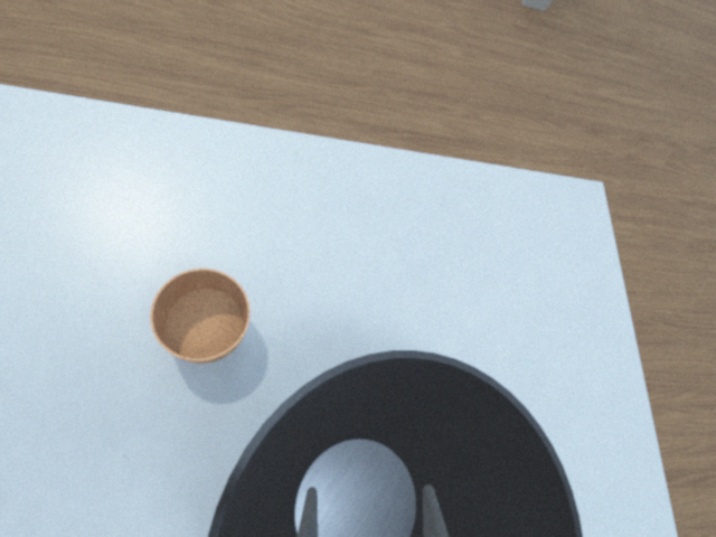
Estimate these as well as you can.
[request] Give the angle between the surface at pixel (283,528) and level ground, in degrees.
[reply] 56 degrees
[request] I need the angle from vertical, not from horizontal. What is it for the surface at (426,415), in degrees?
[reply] 29 degrees
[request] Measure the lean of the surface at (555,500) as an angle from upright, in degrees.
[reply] 12 degrees
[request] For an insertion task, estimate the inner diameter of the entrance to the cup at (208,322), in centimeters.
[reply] 5.0 cm
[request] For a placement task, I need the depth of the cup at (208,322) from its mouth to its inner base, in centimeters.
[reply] 3.9 cm
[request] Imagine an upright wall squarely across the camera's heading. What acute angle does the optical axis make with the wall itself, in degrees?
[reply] 24 degrees
